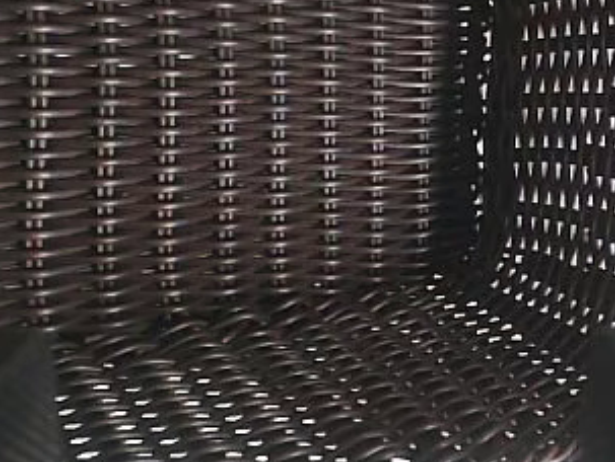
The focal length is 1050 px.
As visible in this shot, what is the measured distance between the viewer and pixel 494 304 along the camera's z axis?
1.182 ft

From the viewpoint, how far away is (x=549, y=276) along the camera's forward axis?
0.36 meters

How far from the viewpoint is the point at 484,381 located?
320 mm

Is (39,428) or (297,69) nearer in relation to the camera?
(39,428)

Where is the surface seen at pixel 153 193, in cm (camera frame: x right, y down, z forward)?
(-4.4, -1.1, 30.2)

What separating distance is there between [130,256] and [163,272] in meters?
0.01

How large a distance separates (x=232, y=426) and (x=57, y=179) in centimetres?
8.1

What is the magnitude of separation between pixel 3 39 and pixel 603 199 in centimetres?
19.3

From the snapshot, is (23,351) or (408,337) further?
(408,337)

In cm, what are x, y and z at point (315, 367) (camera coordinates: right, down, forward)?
(0.2, 4.0, 30.9)

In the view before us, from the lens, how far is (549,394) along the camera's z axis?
31.8 cm

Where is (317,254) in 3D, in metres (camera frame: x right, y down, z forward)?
(0.003, 0.007, 0.341)

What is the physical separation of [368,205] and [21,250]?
0.390 feet

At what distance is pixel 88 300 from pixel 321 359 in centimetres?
7.0

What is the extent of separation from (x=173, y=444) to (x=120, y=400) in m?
0.02

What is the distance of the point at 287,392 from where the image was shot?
0.967 ft

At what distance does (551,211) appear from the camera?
357 millimetres

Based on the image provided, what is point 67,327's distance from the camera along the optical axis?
0.960ft

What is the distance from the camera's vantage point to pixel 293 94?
0.33 m

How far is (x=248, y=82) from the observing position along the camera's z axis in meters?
0.31
